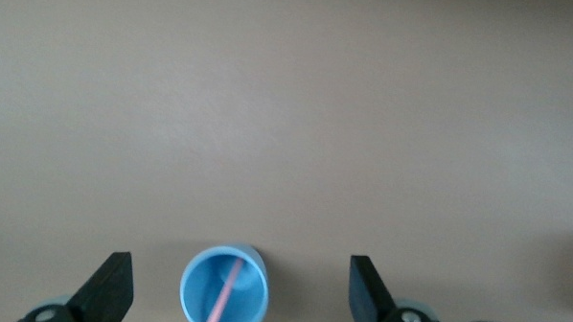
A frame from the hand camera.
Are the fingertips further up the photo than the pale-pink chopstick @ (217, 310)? Yes.
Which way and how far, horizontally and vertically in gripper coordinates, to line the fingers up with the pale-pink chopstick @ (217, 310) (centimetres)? Left: 3 cm / down: 12 cm.
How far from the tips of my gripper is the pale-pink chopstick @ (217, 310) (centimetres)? 19 cm.
